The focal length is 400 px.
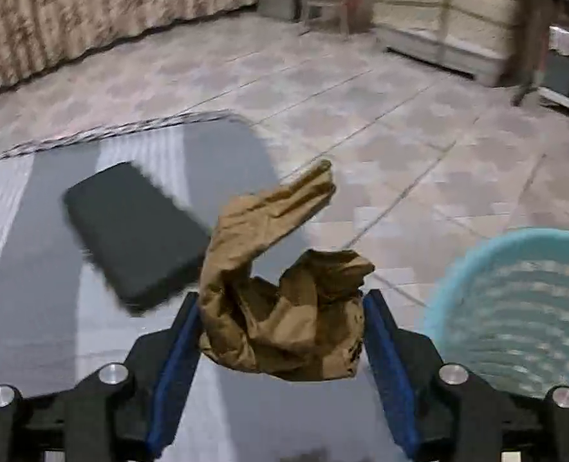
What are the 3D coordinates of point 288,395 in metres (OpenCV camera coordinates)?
(0.002, 0.094, 0.212)

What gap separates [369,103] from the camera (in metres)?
1.515

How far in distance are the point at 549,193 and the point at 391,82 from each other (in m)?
0.897

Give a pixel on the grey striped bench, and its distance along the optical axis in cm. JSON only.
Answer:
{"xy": [47, 352], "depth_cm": 22.5}

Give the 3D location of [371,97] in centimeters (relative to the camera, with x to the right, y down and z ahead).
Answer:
(36.3, -55.1, 155.8)

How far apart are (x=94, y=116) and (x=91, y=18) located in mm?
1012

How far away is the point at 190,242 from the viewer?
10.97 inches

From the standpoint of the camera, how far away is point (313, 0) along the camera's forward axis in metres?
2.279

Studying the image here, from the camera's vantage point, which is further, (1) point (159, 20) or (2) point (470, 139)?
(1) point (159, 20)

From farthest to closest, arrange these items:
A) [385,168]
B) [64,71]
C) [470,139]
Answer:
1. [64,71]
2. [470,139]
3. [385,168]

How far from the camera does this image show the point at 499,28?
1.470 m

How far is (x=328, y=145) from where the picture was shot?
1.283 metres

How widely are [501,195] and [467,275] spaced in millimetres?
1011

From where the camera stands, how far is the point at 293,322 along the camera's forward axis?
104 mm

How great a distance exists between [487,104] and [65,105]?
1956 mm

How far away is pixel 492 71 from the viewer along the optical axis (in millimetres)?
1622

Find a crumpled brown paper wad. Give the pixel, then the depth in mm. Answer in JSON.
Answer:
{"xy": [280, 313], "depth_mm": 106}

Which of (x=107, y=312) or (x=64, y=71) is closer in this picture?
(x=107, y=312)

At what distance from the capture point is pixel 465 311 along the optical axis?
0.268 metres
